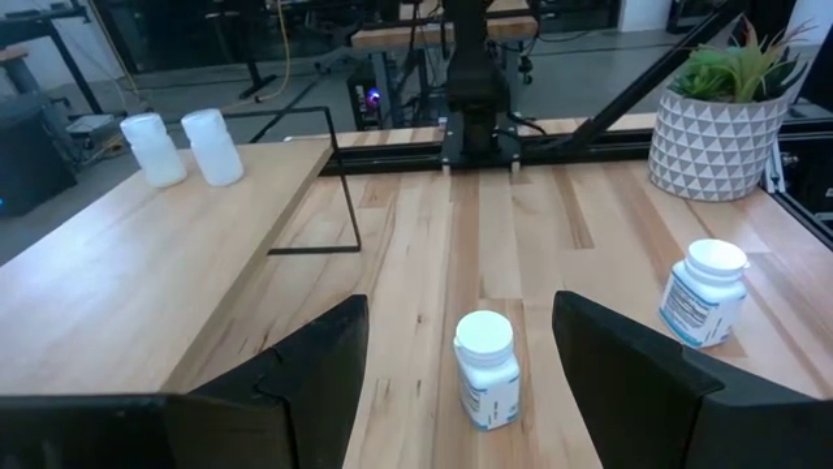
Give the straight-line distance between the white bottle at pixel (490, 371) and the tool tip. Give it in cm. About 19.6 cm.
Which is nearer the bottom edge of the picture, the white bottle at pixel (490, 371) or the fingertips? The white bottle at pixel (490, 371) is nearer the bottom of the picture than the fingertips.
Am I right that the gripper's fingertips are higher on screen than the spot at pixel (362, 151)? No.
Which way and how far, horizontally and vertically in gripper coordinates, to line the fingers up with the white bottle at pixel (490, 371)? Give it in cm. Move 3.7 cm right and 12.8 cm down.
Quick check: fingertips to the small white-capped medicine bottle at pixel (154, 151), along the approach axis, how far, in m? Around 0.280 m to go.
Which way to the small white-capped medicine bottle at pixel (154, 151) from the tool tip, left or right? Confirmed: left.
